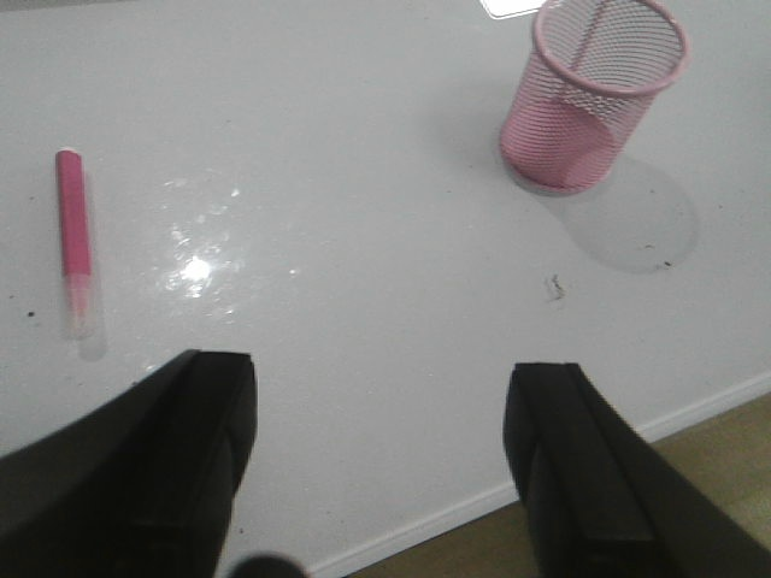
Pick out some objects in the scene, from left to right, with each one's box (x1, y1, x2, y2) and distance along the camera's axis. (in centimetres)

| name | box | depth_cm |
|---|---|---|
| pink marker | [55, 148, 92, 338] | 37.4 |
| pink mesh pen holder | [500, 0, 689, 193] | 38.8 |

